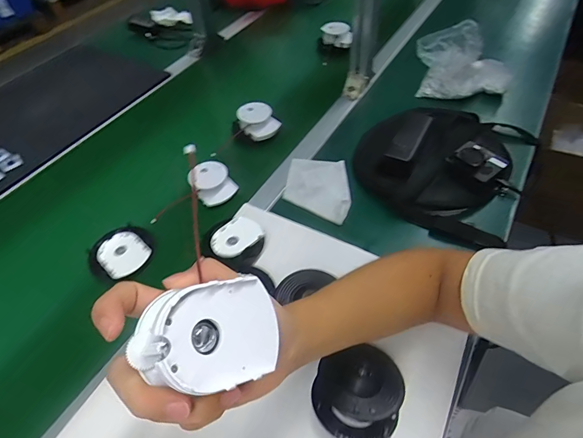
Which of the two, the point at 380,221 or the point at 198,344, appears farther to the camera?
the point at 380,221

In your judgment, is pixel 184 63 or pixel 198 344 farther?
pixel 184 63

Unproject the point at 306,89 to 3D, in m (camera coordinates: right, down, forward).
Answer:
(0.050, -0.424, 1.215)

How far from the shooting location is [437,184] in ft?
2.021

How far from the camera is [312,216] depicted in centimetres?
59.6

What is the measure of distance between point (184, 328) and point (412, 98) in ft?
2.506

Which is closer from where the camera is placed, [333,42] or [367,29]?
[367,29]

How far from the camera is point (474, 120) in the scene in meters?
0.726

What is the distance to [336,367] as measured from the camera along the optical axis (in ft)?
1.354

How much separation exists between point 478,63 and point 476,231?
414 millimetres

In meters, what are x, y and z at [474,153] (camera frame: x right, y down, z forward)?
(0.308, -0.110, 0.625)

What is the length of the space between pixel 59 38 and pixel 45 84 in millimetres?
152

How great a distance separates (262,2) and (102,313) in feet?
4.001

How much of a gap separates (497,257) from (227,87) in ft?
3.483

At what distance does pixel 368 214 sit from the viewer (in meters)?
0.599

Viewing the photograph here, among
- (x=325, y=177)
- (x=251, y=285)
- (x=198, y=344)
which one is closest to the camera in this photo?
(x=198, y=344)

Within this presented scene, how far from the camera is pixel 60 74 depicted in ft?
3.854

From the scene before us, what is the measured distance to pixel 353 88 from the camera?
0.801 meters

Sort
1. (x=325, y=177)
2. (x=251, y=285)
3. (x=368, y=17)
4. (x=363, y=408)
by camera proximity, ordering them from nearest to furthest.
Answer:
1. (x=251, y=285)
2. (x=363, y=408)
3. (x=325, y=177)
4. (x=368, y=17)

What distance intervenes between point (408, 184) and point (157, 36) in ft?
2.778

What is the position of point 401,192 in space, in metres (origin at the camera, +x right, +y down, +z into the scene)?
(0.184, -0.045, 0.621)

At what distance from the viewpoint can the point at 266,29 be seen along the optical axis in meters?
1.105

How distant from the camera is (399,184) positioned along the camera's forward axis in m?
0.622
